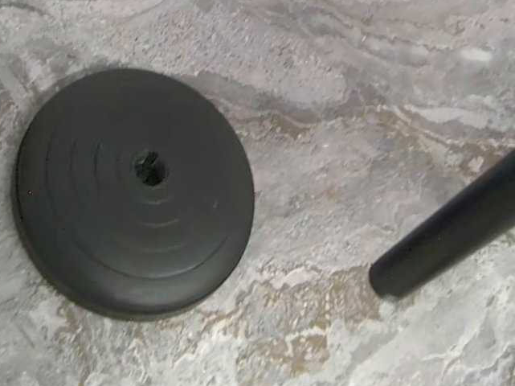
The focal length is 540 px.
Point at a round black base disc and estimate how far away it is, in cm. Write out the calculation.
Location: (136, 195)
Edges: (133, 70), (133, 318)
Size in the image = 318 - 70 = 248 px
Actual size ≈ 11.1 cm
Distance from the camera = focal length * actual size / size in the image = 540 * 11.1 / 248 = 24.2 cm
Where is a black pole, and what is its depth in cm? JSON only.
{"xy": [511, 199], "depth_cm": 14.2}
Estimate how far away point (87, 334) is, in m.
0.223
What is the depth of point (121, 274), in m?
0.224
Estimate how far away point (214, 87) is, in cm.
30.3
